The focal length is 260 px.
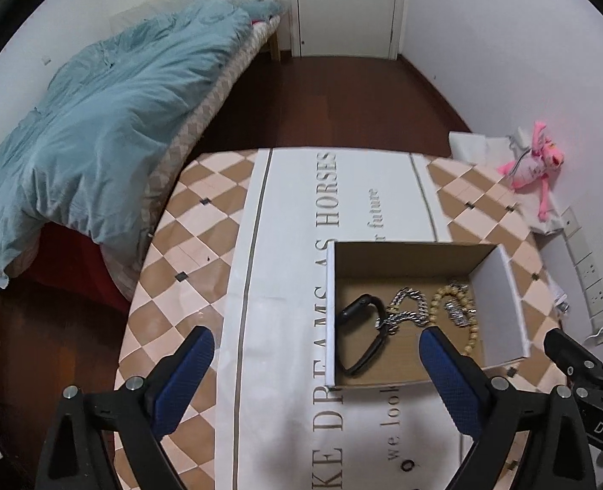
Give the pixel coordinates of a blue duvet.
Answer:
[92, 134]

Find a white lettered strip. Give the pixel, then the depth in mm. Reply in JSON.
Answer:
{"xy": [296, 241], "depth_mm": 309}

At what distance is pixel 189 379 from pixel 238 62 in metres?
1.02

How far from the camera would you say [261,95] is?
143.6 cm

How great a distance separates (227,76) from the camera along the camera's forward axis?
0.68 m

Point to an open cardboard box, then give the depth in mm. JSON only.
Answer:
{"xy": [501, 279], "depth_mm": 201}

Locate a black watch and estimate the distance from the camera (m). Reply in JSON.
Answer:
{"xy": [362, 337], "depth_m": 0.242}

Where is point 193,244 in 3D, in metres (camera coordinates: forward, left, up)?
(0.315, 0.138, 0.001)

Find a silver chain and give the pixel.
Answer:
[399,317]

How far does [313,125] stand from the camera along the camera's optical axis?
1.21 metres

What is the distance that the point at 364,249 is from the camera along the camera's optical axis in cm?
23.0

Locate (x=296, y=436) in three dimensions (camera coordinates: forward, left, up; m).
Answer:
(0.194, 0.007, -0.176)

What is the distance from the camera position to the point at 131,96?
0.33 m

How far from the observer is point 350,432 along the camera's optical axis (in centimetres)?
19.4

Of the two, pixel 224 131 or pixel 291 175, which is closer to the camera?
pixel 291 175

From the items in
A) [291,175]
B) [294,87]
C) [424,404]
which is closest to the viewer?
[424,404]

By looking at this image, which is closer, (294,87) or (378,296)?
(378,296)

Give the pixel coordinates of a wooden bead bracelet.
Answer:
[471, 326]

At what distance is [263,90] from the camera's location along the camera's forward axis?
1480 millimetres

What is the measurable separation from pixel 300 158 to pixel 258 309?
0.24m

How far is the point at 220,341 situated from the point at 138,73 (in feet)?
2.30

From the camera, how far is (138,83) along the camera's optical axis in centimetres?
36.2

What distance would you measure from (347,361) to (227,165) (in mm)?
332
